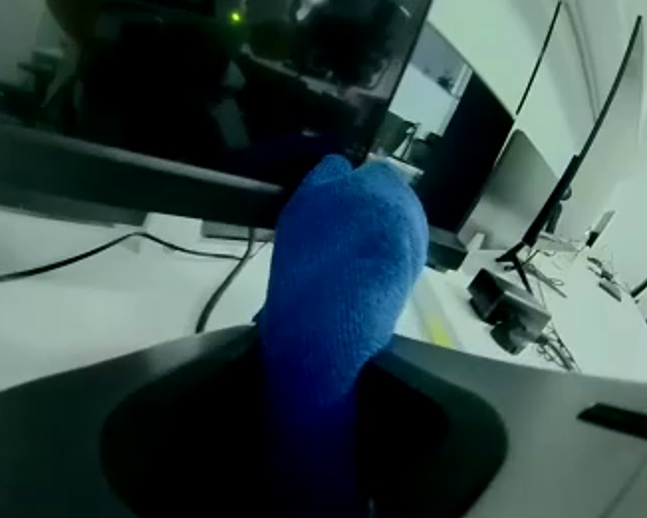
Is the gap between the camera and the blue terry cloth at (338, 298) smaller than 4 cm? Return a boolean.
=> false
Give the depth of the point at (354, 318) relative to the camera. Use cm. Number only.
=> 8.9
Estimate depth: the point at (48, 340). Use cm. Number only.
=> 15.3
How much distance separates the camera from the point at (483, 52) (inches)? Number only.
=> 26.8
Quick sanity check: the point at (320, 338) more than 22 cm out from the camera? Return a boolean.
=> false
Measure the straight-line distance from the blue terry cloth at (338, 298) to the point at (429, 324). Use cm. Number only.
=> 24.2
